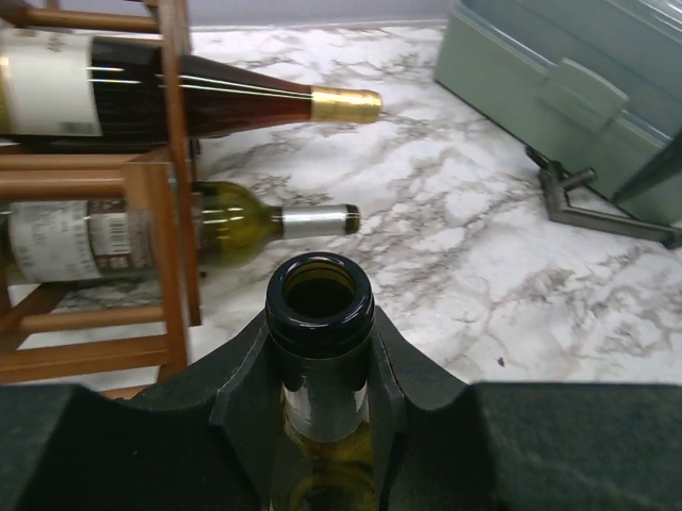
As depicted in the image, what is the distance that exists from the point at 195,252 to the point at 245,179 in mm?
207

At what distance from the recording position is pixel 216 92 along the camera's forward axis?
314 mm

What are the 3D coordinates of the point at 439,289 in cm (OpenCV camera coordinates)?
(10.4, 3.1, 45.8)

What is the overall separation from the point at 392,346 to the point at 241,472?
0.04 meters

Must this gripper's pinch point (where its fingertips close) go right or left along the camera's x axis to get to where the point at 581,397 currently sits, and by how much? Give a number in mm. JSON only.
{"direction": "right", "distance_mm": 26}

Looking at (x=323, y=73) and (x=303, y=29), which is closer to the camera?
(x=323, y=73)

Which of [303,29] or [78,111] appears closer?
[78,111]

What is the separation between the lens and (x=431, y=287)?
0.46 meters

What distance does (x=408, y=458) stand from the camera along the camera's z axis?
6.4 centimetres

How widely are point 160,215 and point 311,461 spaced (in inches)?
4.67

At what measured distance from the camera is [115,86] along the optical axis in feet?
0.93

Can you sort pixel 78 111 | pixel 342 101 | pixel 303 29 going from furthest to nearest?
1. pixel 303 29
2. pixel 342 101
3. pixel 78 111

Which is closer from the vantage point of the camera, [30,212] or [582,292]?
[30,212]

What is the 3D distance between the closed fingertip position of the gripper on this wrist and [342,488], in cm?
7.0

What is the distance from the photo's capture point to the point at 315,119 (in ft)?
1.16

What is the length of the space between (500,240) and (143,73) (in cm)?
41.3

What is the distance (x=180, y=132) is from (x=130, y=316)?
5.14 inches

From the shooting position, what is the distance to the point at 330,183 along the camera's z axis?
502mm

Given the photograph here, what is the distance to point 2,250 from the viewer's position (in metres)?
0.27

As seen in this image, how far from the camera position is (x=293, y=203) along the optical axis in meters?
0.48

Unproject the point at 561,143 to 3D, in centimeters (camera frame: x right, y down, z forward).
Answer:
(29.5, -16.0, 56.4)

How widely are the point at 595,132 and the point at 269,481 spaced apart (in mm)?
568

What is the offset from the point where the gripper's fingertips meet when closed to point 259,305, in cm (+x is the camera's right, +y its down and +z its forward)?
(-7.6, 2.4, 25.8)

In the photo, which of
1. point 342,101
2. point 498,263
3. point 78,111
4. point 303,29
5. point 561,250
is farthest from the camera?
point 303,29

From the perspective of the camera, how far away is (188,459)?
0.201ft

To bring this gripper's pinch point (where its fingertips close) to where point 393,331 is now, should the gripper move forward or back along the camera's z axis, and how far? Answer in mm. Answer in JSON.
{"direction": "back", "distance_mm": 36}

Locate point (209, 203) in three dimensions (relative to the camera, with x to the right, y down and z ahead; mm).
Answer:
(-104, -44, 322)
